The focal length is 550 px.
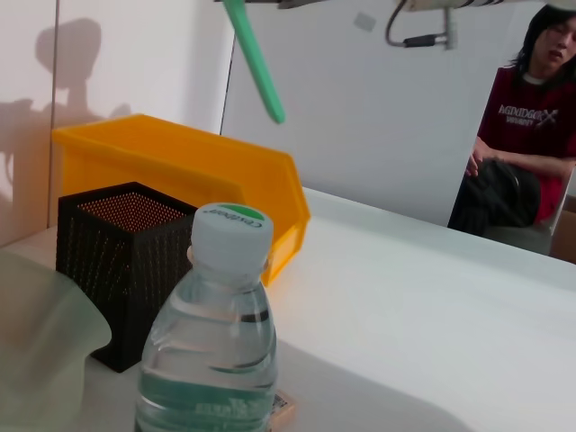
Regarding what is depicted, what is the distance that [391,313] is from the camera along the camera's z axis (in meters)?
0.544

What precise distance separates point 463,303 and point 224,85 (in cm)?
52.9

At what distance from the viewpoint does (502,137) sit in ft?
7.022

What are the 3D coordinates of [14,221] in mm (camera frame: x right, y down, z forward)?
(-255, 3, 528)

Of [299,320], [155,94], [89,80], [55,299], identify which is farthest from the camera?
[155,94]

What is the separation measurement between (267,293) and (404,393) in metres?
0.164

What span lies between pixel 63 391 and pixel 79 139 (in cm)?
24.5

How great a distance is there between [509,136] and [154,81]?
1771mm

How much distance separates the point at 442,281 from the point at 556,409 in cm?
21.5

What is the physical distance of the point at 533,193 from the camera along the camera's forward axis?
1.978m

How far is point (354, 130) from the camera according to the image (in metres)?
0.875

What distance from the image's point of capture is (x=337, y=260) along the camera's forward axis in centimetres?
64.0

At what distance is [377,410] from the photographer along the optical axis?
1.312 ft

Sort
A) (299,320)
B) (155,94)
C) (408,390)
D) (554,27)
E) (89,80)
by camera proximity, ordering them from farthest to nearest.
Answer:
(554,27), (155,94), (89,80), (299,320), (408,390)

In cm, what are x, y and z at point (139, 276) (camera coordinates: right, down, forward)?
(-9.4, 3.9, 36.5)

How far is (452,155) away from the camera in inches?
33.00

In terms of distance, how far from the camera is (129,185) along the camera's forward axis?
16.87 inches

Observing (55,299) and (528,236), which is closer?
(55,299)

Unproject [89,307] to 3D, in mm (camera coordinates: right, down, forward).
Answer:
(-123, 57, 354)

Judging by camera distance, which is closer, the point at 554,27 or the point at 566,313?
the point at 566,313

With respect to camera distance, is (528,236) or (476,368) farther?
(528,236)

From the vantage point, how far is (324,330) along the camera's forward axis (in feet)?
1.603

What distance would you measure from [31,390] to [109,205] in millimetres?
139
